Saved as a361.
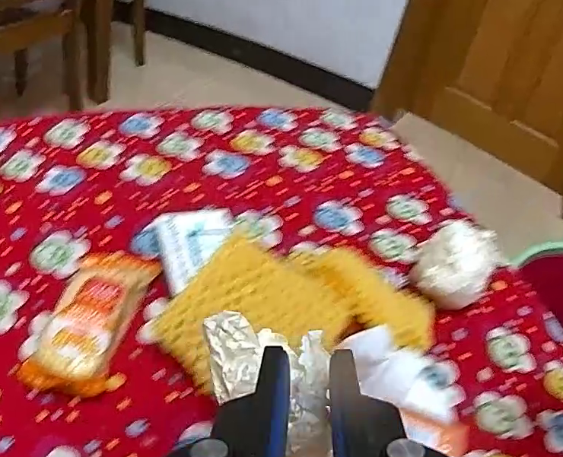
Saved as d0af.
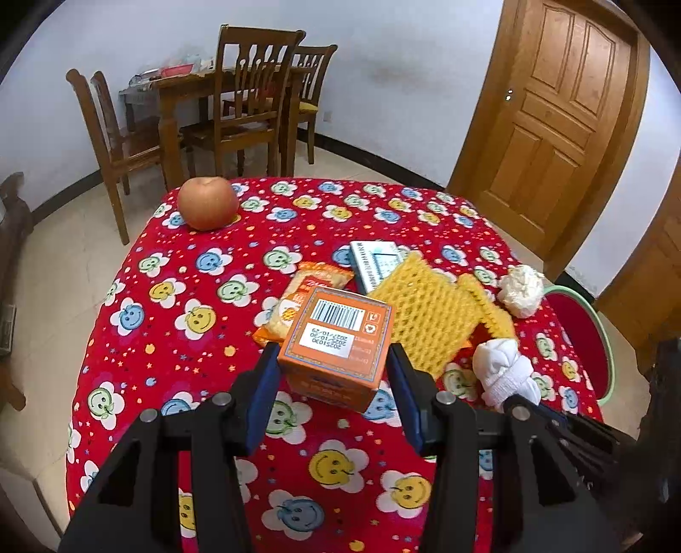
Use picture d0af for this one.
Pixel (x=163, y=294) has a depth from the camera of 0.21 m.
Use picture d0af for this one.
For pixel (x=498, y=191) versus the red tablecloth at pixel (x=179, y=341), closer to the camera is the red tablecloth at pixel (x=179, y=341).
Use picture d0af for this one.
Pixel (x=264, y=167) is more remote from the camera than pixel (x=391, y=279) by 1.45 m.
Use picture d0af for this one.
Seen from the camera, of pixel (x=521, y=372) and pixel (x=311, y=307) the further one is pixel (x=521, y=372).
